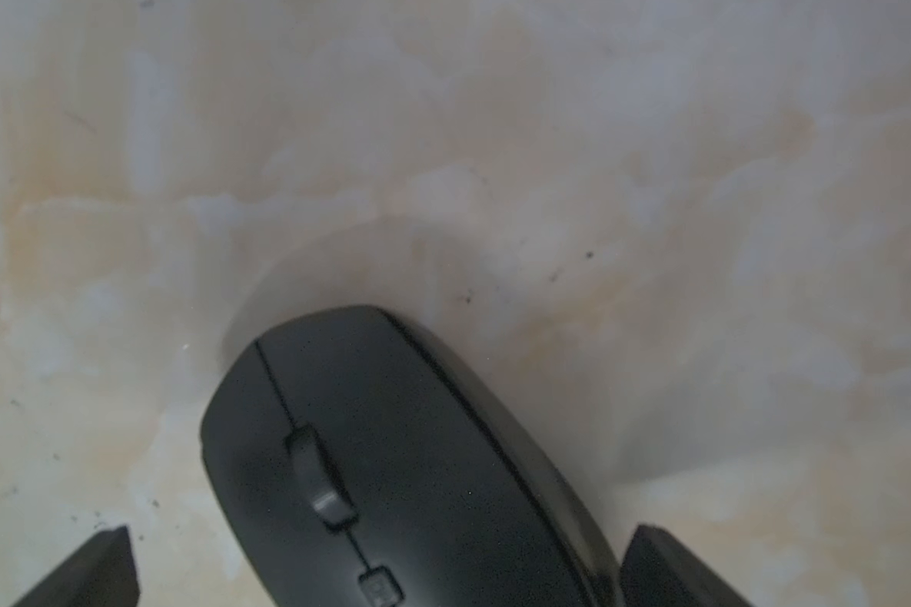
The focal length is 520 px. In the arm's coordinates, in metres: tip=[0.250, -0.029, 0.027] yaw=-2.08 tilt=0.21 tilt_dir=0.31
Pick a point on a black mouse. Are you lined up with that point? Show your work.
Black mouse: pixel (400, 500)
Going straight down, the gripper lands at: (386, 538)
Gap right in the picture ≈ 0.003 m
Gap up in the picture ≈ 0.013 m
Picture right, in the arm's axes = (cos(yaw), sin(yaw)) = (cos(-2.08), sin(-2.08)) = (-0.487, -0.873)
Picture up, in the arm's axes = (-sin(yaw), cos(yaw)) = (0.873, -0.487)
Move = gap right · picture right + gap up · picture up = 0.003 · (-0.487, -0.873) + 0.013 · (0.873, -0.487) = (0.010, -0.009) m
New position = tip + move = (0.250, -0.029) + (0.010, -0.009) = (0.260, -0.038) m
Distance to move = √(0.010² + (-0.009)²) = 0.013 m
Lined up (within 0.02 m)? 0.013 < 0.02, so yes
